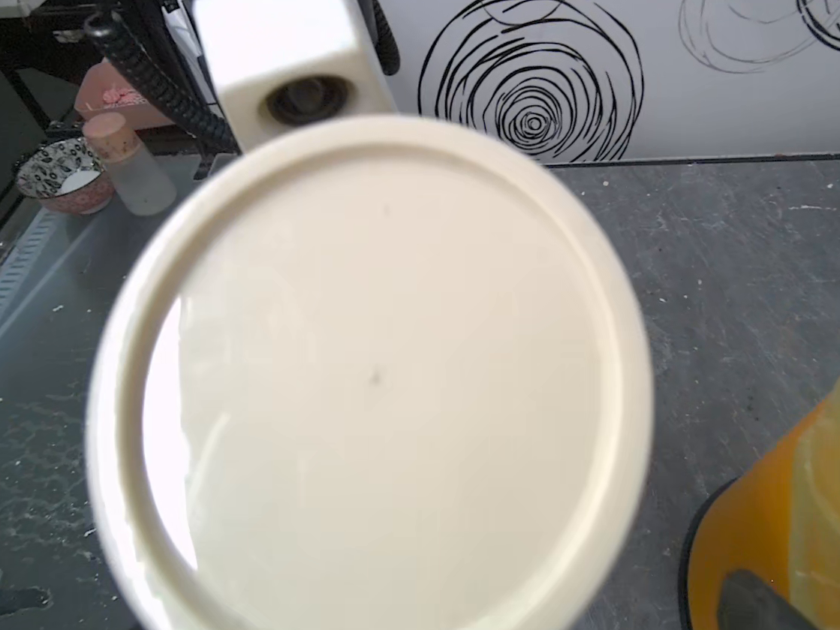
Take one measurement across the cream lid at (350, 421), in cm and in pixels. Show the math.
True size ≈ 7.6 cm
Edges: (88, 421), (651, 421)
Apparent size = 651 − 88 = 563 px
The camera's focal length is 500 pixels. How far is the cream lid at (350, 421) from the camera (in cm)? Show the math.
Distance = focal length × true size / apparent size = 500 × 7.6 / 563 = 6.7 cm
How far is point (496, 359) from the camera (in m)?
0.071
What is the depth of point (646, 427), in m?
0.068
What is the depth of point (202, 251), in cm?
7.6
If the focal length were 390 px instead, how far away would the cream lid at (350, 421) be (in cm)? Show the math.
Distance = focal length × true size / apparent size = 390 × 7.6 / 563 = 5.3 cm
